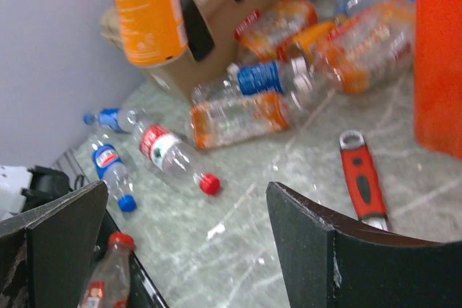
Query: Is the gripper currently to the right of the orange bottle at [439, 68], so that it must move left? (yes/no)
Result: no
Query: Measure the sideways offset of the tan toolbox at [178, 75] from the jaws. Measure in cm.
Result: left: 3.3 cm
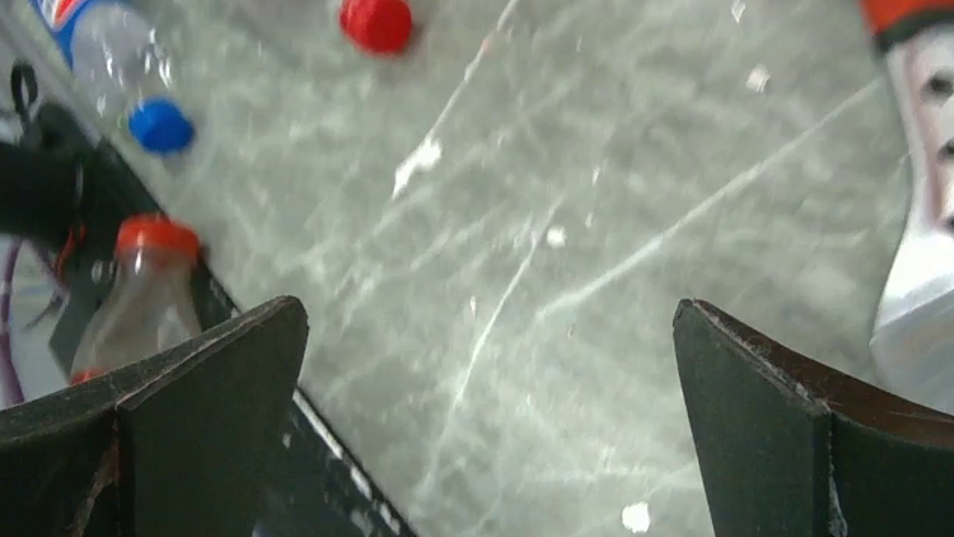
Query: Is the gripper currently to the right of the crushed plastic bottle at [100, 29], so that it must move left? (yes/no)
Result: yes
